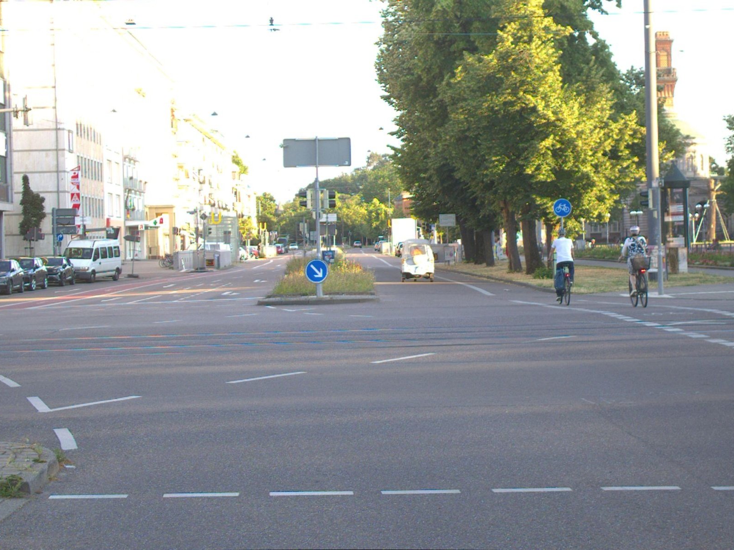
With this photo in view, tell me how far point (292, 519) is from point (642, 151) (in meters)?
53.5

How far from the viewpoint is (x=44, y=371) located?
63.5ft

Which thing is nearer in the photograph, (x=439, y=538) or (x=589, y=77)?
(x=439, y=538)

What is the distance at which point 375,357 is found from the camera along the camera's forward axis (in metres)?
20.7

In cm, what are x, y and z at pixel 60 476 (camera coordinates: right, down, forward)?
(-206, 134, 1053)

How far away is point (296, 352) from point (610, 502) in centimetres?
1272

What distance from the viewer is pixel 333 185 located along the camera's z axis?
46105 millimetres

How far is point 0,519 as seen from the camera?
9095 mm

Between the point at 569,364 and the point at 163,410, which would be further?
the point at 569,364

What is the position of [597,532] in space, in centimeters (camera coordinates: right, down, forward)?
(127, 141, 869)

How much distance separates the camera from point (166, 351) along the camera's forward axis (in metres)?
22.9

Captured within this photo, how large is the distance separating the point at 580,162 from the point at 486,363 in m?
40.4

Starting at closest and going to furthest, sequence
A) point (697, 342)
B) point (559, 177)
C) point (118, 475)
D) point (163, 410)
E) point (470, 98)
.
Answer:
point (118, 475), point (163, 410), point (697, 342), point (559, 177), point (470, 98)

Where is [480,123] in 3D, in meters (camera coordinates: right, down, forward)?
(4.31, -5.70, 59.52)

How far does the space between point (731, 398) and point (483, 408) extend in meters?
2.58

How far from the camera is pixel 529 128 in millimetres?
59740

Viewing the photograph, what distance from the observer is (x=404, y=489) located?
1020 cm

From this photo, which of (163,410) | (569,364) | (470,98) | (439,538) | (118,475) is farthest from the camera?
(470,98)

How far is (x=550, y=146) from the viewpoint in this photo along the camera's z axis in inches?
2264

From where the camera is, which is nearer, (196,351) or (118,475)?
(118,475)

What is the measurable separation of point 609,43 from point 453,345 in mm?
48092

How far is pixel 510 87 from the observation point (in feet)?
196

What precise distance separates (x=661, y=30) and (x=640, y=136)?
29.3 feet
